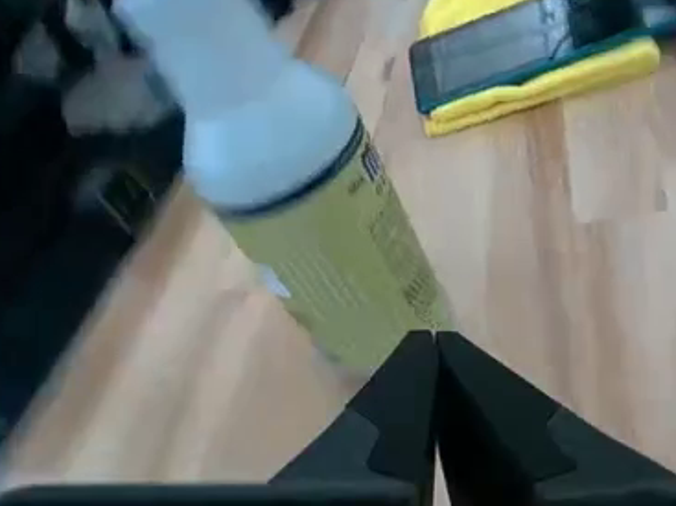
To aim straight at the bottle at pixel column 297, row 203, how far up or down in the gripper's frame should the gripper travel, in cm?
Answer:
up: 0.4 centimeters
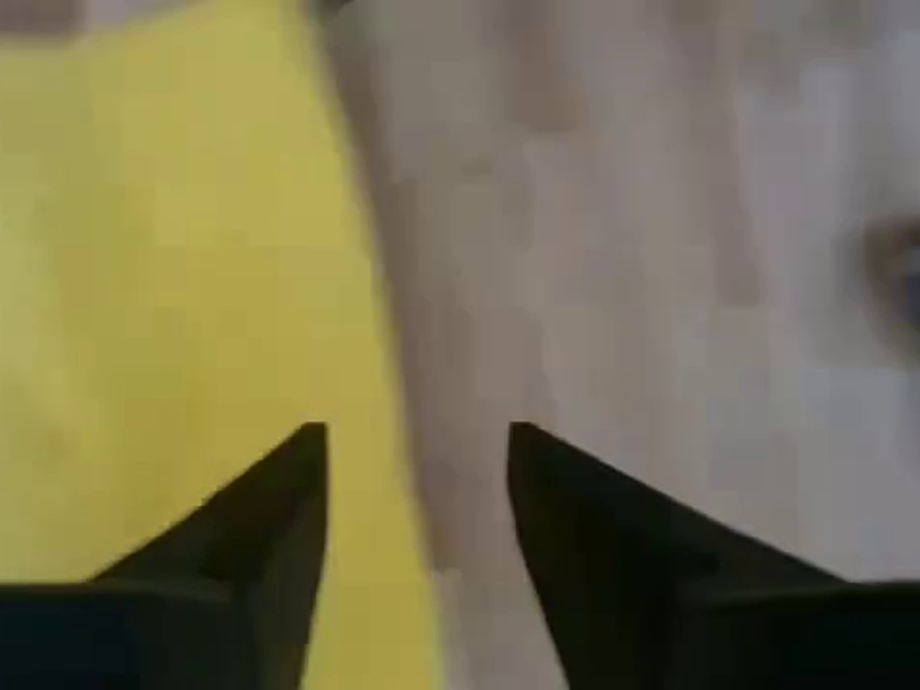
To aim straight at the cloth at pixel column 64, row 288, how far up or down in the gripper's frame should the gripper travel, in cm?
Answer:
up: 1.0 centimeters
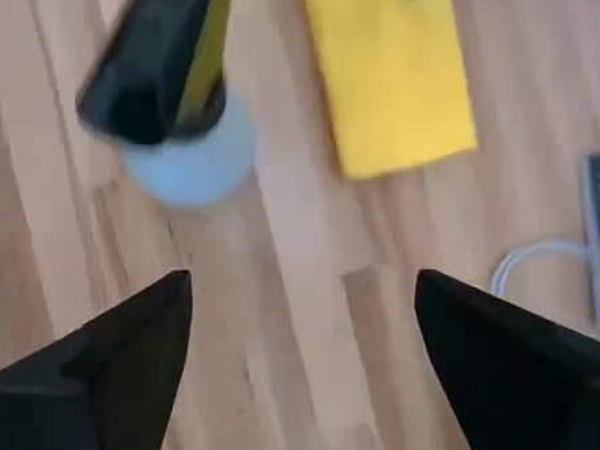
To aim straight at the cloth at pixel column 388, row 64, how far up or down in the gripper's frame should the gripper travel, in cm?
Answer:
up: 4.6 centimeters
